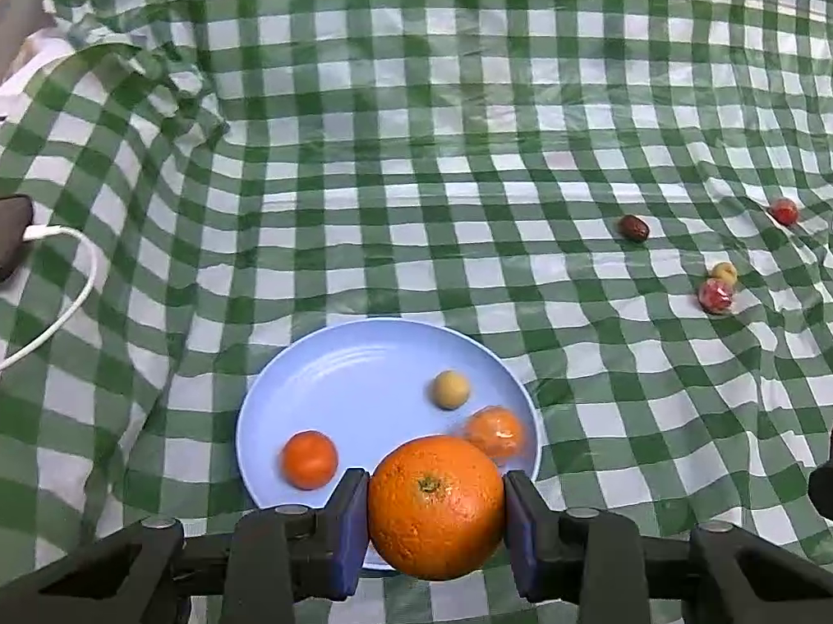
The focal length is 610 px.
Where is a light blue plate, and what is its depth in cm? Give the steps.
Pixel: (355, 382)
Edge pixels: (237, 426), (524, 389)
Apparent size = √((524 - 237)² + (426 - 389)²) = 289 px
Actual size ≈ 20.2 cm
Distance from the camera = focal length · actual size / apparent size = 610 · 20.2 / 289 = 42.6 cm
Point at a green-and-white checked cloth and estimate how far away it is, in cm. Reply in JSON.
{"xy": [386, 59], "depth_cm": 62.9}
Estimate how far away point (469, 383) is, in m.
0.44
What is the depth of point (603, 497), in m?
0.40
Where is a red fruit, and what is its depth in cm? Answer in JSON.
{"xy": [715, 293], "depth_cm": 52.4}
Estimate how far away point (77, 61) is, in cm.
42.1
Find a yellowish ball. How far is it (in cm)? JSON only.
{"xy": [450, 389], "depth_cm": 43.2}
